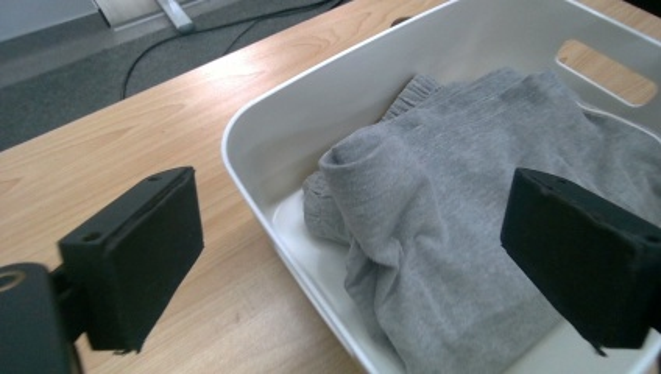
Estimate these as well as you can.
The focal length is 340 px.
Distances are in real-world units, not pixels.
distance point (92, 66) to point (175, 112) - 51.5 in.
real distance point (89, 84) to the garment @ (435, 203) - 57.4 in.
